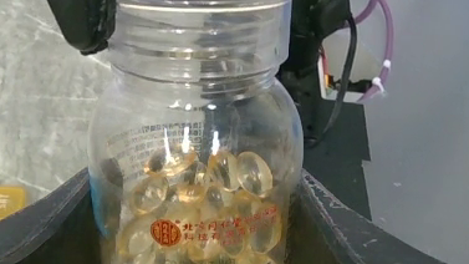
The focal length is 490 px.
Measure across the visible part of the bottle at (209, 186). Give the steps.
Physical size ≈ 4.5 cm
Opposite edges: (91, 186), (295, 186)
Size in pixels = 295 - 91 = 204 px
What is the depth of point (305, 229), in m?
0.109
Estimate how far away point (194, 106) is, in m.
0.091
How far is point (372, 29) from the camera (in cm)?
55.8
